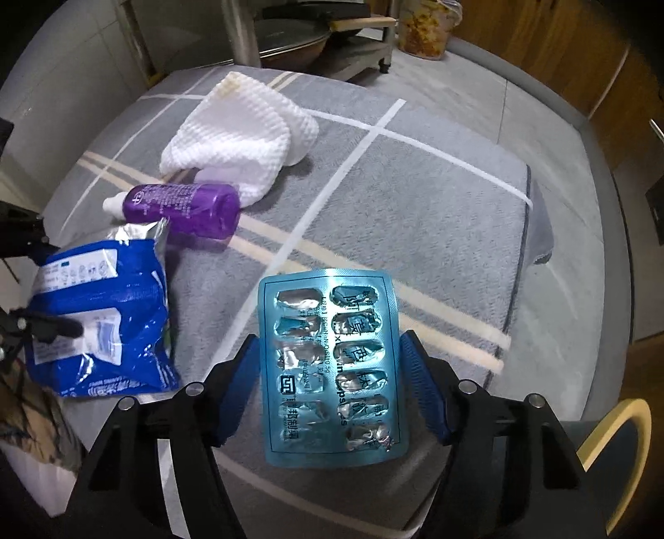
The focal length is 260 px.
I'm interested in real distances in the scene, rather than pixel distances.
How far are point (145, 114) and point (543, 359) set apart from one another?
2.392ft

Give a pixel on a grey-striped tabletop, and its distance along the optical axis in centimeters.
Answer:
[436,199], 15.4 centimeters

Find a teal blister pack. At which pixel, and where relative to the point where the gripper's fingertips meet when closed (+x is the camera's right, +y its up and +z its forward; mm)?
[328,365], offset (-3, -5, -19)

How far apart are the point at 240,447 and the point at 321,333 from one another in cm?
7.7

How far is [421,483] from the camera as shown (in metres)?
0.095

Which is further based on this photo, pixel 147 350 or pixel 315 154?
pixel 315 154

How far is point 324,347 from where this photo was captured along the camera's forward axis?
4.47 inches

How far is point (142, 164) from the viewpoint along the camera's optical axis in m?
0.176

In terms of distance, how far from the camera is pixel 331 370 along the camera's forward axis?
110 mm

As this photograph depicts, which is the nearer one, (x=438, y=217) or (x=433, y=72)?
(x=438, y=217)

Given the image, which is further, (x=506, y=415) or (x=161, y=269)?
(x=161, y=269)

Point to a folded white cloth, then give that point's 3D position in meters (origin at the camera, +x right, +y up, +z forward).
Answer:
(237, 137), at (-0.058, 0.082, 0.130)

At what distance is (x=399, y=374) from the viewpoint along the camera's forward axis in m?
0.111

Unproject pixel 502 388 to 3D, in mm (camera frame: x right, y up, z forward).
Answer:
(277, -186, 318)

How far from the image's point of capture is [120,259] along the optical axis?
4.03 inches

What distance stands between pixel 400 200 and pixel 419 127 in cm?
8.8

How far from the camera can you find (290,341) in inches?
4.52

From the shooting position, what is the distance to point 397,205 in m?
0.153

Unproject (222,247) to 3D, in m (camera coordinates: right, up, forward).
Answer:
(-0.067, 0.016, 0.144)

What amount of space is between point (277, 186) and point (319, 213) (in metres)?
0.036
